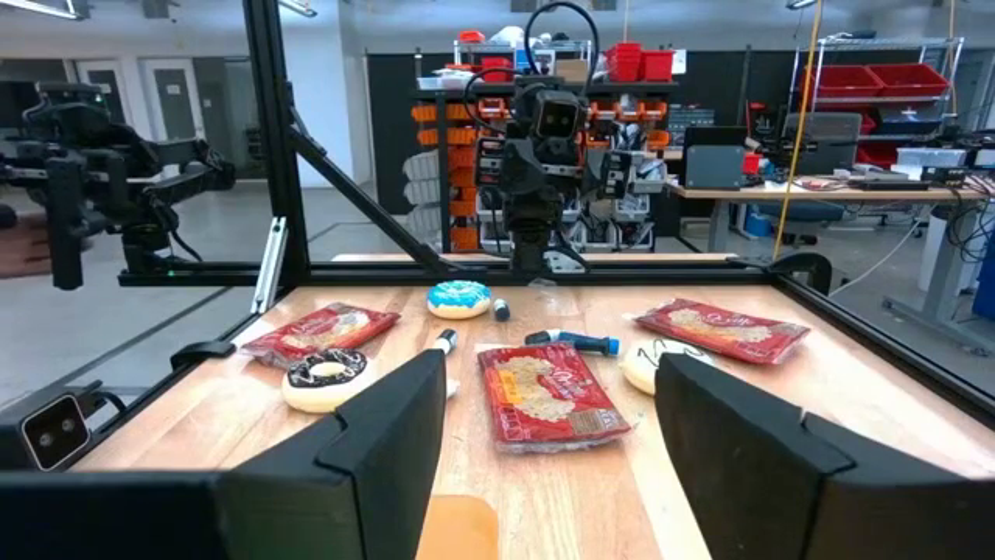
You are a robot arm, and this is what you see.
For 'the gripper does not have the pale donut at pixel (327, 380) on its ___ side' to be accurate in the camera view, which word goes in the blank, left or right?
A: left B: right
B
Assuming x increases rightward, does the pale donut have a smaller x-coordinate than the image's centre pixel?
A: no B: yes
B
